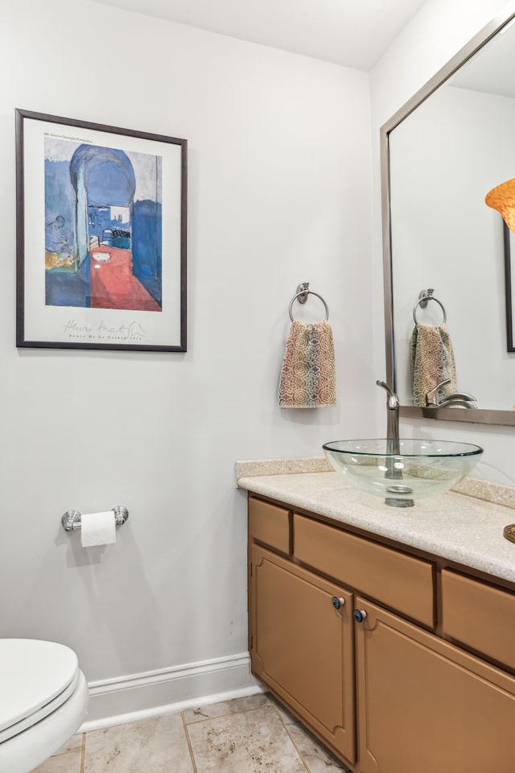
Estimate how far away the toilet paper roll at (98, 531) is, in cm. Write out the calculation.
Endpoints: (98, 512), (98, 546)
Physical size ~ 11.4 cm
Apparent size = 546 - 512 = 34 px
Focal length ~ 480 px
Depth = focal length * physical size / apparent size = 480 * 11.4 / 34 = 160.9 cm
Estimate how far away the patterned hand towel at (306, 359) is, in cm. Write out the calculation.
Endpoints: (307, 324), (306, 409)
Physical size ~ 34.1 cm
Apparent size = sqrt((307 - 306)**2 + (409 - 324)**2) = 85 px
Depth = focal length * physical size / apparent size = 480 * 34.1 / 85 = 192.6 cm
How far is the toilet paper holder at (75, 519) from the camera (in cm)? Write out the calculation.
Endpoints: (61, 522), (128, 515)
Physical size ~ 23.5 cm
Apparent size = sqrt((128 - 61)**2 + (522 - 515)**2) = 67 px
Depth = focal length * physical size / apparent size = 480 * 23.5 / 67 = 168.4 cm
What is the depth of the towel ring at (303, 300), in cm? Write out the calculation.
Endpoints: (288, 307), (328, 307)
Physical size ~ 16.6 cm
Apparent size = 328 - 288 = 40 px
Depth = focal length * physical size / apparent size = 480 * 16.6 / 40 = 199.2 cm
